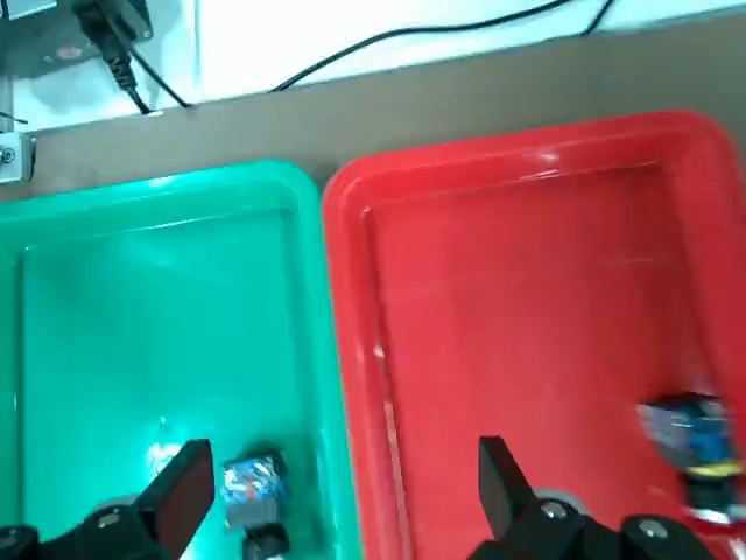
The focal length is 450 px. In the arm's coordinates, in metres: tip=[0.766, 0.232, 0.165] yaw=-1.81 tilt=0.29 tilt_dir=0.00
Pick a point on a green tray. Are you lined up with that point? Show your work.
Green tray: pixel (167, 317)
Where the gripper would land: (378, 401)
Gap right in the picture ≈ -0.153 m
Gap up in the picture ≈ 0.057 m
Picture right, in the arm's axes = (cos(yaw), sin(yaw)) = (cos(-1.81), sin(-1.81)) = (-0.237, -0.972)
Picture up, in the arm's axes = (-sin(yaw), cos(yaw)) = (0.972, -0.237)
Move = gap right × picture right + gap up × picture up = -0.153 × (-0.237, -0.972) + 0.057 × (0.972, -0.237) = (0.092, 0.135) m
New position = tip + move = (0.766, 0.232) + (0.092, 0.135) = (0.858, 0.367) m
Length of the move = √(0.092² + 0.135²) = 0.163 m
Lined up (within 0.02 m)? 0.163 ≥ 0.02, so no
